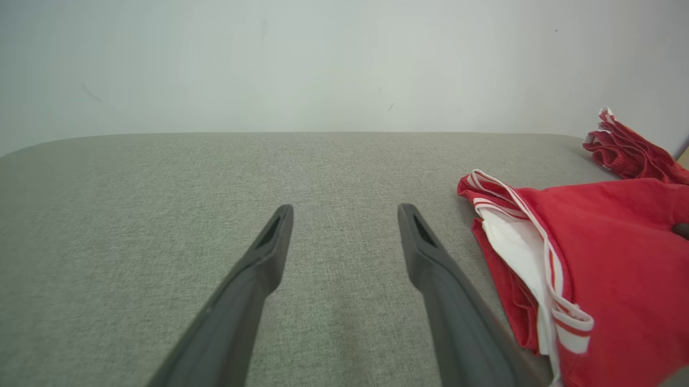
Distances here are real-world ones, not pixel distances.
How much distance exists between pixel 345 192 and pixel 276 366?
148 mm

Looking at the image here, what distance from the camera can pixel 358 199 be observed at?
0.240 meters

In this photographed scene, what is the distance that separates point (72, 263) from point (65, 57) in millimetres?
436

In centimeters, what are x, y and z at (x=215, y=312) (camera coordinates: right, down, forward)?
(-3.0, 2.9, 6.2)

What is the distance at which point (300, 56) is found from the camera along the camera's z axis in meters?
0.473

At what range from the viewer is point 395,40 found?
49.7 centimetres

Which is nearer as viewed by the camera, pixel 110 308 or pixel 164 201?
pixel 110 308

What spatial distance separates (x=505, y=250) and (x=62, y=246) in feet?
1.002

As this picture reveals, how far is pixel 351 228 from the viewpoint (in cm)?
21.0

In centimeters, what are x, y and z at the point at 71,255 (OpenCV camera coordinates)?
(-18.1, 4.5, 16.8)

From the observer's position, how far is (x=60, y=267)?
0.161 metres

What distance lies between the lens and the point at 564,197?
0.692 ft

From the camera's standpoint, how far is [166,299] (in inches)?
5.96

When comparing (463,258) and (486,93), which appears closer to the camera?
(463,258)

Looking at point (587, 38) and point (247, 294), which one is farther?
point (587, 38)

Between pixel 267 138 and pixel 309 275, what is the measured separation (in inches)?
9.06

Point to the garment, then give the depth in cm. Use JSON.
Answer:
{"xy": [607, 258], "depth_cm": 15.8}

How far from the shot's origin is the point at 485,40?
0.535 meters
